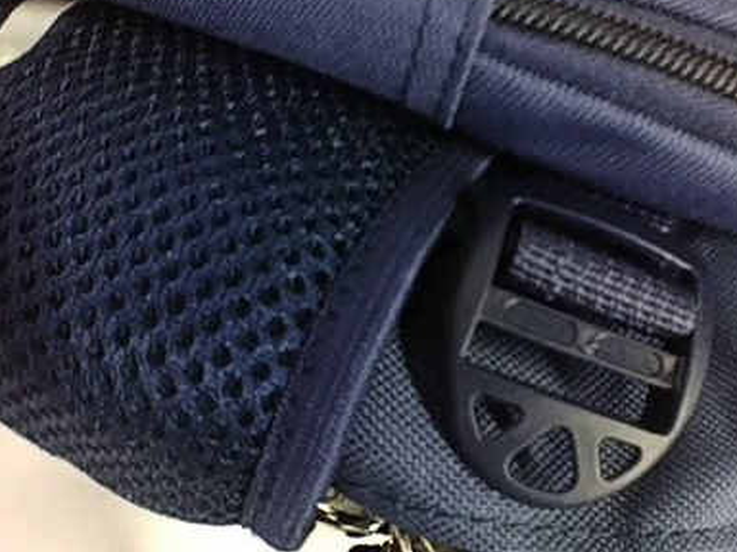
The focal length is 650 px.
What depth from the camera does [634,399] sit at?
99mm

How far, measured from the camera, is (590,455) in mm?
94

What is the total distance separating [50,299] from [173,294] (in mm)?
20

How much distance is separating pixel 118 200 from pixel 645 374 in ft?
0.288

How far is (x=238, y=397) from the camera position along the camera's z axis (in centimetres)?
9.5

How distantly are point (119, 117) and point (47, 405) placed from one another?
0.161 feet

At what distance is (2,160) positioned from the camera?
0.101 meters

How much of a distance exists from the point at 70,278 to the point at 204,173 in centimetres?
2.7

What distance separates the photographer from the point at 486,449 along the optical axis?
0.094 meters

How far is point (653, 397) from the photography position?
9.8 centimetres

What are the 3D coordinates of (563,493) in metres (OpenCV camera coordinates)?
(0.030, 0.034, 0.095)

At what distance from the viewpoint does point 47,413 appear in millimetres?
94

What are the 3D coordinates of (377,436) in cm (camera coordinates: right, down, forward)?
(0.1, 2.5, 10.0)

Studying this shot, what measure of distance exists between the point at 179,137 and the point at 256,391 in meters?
0.044

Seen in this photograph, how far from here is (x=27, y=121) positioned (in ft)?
0.339

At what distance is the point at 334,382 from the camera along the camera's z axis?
9.2 cm

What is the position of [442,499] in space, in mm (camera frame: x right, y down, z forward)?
(11, 36, 100)

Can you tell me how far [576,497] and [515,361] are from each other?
0.080 ft
